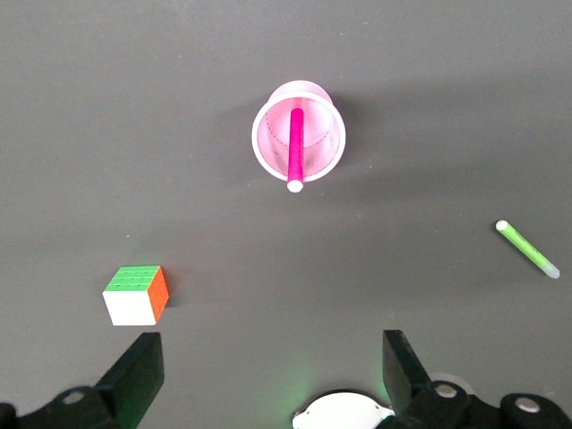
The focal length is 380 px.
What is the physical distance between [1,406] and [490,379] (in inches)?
28.64

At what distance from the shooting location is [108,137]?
47.0 centimetres

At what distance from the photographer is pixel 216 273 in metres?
0.559

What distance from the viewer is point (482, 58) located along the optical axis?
409 millimetres

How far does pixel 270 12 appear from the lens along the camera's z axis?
39.8 centimetres

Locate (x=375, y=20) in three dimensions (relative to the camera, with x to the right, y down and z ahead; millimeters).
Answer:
(96, -207, 397)

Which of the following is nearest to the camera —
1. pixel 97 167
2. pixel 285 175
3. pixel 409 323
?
pixel 285 175

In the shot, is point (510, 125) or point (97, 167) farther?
point (97, 167)

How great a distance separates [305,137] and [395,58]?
0.133 meters

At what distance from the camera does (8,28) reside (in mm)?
418

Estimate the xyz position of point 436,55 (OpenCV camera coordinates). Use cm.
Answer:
(16.6, -17.6, 40.9)

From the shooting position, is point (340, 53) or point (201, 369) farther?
point (201, 369)

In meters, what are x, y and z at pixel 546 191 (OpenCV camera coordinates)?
(0.339, -0.030, 0.477)

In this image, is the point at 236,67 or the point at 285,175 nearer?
the point at 285,175

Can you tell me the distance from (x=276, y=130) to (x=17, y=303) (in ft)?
1.633

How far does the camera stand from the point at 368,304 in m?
0.575

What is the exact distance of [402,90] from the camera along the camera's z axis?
0.429 meters

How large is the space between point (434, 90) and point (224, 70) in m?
0.242

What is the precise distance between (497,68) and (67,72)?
489mm

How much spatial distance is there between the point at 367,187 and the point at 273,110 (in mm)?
154

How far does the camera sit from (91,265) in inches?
22.12

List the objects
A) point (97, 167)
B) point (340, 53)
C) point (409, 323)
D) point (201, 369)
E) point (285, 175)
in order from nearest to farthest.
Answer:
1. point (285, 175)
2. point (340, 53)
3. point (97, 167)
4. point (409, 323)
5. point (201, 369)

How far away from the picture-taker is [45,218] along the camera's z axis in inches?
20.77
